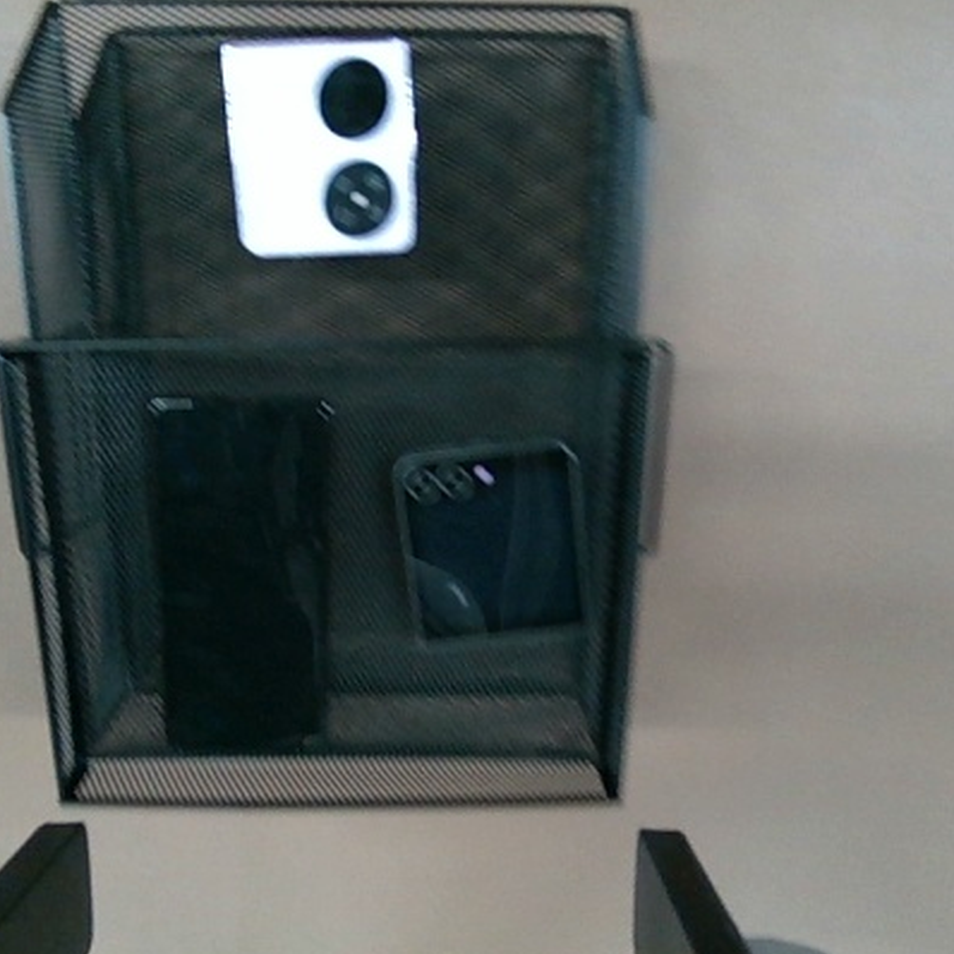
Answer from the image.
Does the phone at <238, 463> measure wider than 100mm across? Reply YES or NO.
NO

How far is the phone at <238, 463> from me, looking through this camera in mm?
approx. 376mm

